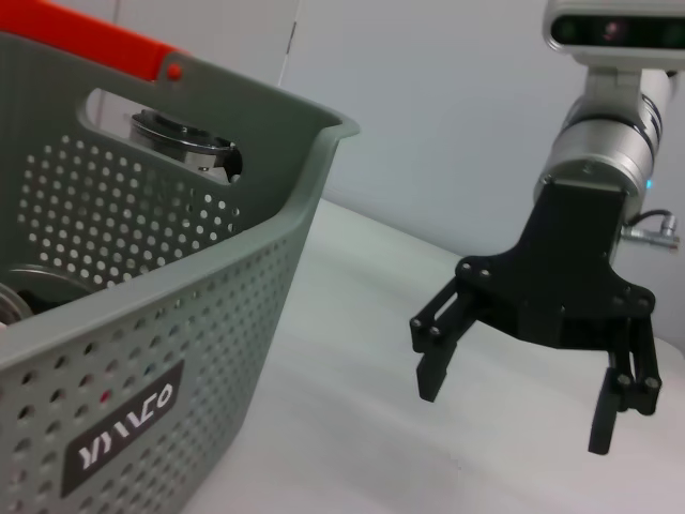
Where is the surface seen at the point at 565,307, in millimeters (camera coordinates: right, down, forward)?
(114, 23, 325)

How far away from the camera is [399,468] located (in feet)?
1.31

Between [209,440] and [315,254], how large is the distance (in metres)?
0.39

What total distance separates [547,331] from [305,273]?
1.084 ft

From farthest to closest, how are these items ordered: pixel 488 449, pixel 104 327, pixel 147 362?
1. pixel 488 449
2. pixel 147 362
3. pixel 104 327

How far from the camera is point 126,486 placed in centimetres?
22.8

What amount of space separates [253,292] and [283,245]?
0.03 meters

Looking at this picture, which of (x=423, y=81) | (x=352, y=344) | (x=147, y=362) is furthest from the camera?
(x=423, y=81)

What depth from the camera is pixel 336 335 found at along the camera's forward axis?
0.53 metres

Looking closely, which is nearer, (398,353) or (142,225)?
(142,225)

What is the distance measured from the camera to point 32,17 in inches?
15.14

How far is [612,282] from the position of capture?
32.6 cm

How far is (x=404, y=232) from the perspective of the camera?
85.8 centimetres

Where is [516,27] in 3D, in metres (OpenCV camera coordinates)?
(0.210, -0.272, 0.764)

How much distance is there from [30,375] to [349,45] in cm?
75.5

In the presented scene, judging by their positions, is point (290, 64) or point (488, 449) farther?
point (290, 64)

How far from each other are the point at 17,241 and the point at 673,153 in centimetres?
66.4

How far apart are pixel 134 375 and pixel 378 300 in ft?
1.43

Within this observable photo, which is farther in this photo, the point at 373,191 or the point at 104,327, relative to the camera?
the point at 373,191

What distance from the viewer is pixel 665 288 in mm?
765

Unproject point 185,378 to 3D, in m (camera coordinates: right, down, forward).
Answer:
(-0.055, 0.043, 0.240)

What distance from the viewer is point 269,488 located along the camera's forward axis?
13.75 inches

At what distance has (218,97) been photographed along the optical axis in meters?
0.37
